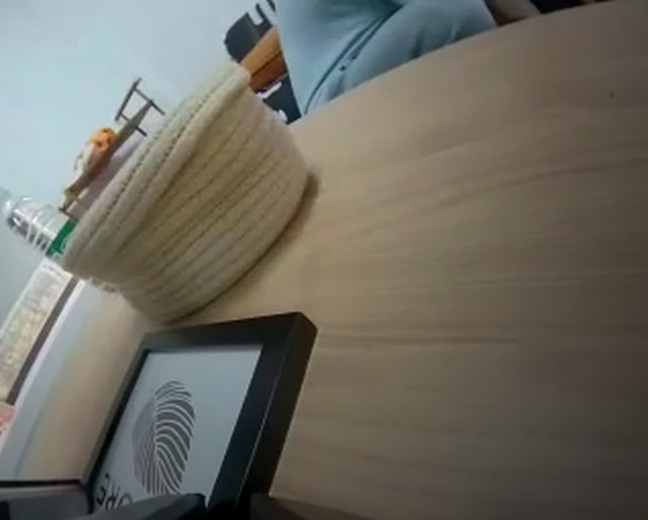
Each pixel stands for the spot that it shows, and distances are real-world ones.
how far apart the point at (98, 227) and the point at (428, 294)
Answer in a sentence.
The direct distance between the point at (98, 227) and the point at (428, 294) works out to 171 millimetres.
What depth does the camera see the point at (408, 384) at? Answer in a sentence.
The distance from the camera to the point at (408, 384) comes out to 102 millimetres.
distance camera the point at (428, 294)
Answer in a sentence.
The z-distance from the camera to the point at (428, 294) is 125 millimetres.
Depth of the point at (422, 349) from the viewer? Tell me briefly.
The depth of the point at (422, 349) is 109 millimetres.
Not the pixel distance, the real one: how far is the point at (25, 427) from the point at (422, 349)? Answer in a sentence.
The straight-line distance between the point at (25, 427) and the point at (422, 349) is 1754 millimetres.
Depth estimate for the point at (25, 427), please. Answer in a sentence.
From the look of it, the point at (25, 427) is 854 millimetres from the camera.
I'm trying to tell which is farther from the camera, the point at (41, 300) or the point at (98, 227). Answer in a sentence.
Checking the point at (41, 300) against the point at (98, 227), the farther from the camera turns out to be the point at (41, 300).
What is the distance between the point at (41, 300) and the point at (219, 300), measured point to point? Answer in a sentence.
The straight-line distance between the point at (41, 300) and the point at (219, 300) is 1905 millimetres.
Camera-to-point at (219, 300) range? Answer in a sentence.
The range from the camera to the point at (219, 300) is 209 millimetres.
